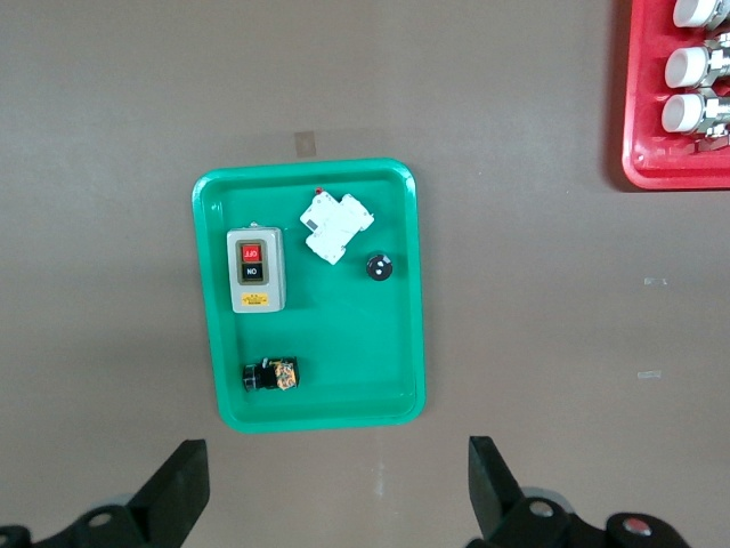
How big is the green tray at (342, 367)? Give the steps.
Physical size ≈ 33.2 cm
Opposite edges: (302, 162), (318, 429)
Size in pixels = √((318 − 302)² + (429 − 162)²) = 267 px
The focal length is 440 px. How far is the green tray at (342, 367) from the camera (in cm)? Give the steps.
Distance = focal length × physical size ÷ size in pixels = 440 × 33.2 ÷ 267 = 54.7 cm
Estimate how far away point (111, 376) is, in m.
0.580
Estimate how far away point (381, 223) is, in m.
0.546
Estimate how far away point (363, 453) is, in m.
0.601
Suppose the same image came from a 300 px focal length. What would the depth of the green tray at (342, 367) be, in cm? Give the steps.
Distance = focal length × physical size ÷ size in pixels = 300 × 33.2 ÷ 267 = 37.3 cm
